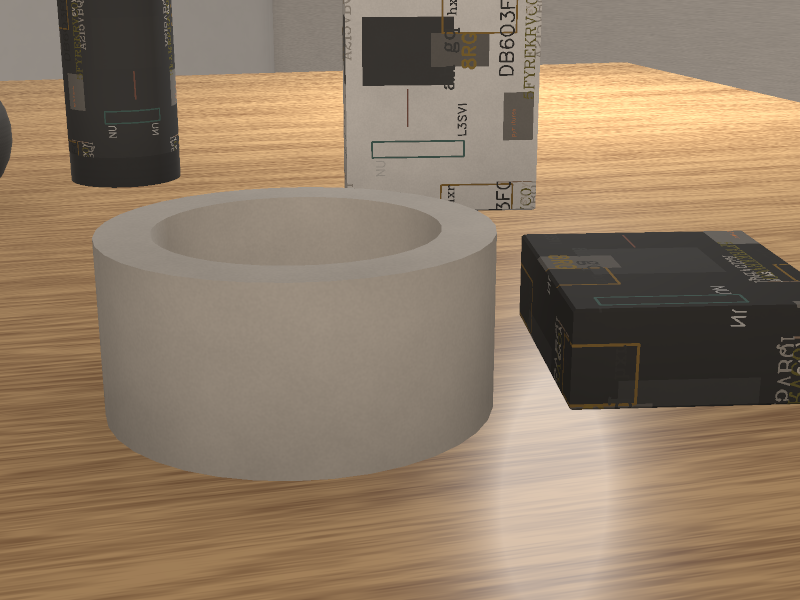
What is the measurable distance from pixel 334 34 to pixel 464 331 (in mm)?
3729

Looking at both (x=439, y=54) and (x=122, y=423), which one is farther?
(x=439, y=54)

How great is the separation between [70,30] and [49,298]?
214 mm

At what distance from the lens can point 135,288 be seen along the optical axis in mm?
280

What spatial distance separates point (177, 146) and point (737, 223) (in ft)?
0.928

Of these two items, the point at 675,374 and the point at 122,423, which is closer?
the point at 122,423

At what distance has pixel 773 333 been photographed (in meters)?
0.318

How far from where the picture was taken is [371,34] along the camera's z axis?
0.524 metres

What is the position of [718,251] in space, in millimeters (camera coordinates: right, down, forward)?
(98, -15, 370)

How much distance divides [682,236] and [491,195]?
0.561 ft

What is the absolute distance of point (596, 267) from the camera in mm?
352

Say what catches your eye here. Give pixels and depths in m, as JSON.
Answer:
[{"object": "box", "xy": [663, 318], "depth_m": 0.315}]

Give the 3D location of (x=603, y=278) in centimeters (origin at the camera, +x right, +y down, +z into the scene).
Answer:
(5.8, -0.6, 34.1)

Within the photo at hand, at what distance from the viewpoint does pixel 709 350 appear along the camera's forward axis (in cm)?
31.9

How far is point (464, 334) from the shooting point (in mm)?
293

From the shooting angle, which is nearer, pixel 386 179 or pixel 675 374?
pixel 675 374

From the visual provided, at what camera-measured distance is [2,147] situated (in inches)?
21.31

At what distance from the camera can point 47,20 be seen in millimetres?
3474
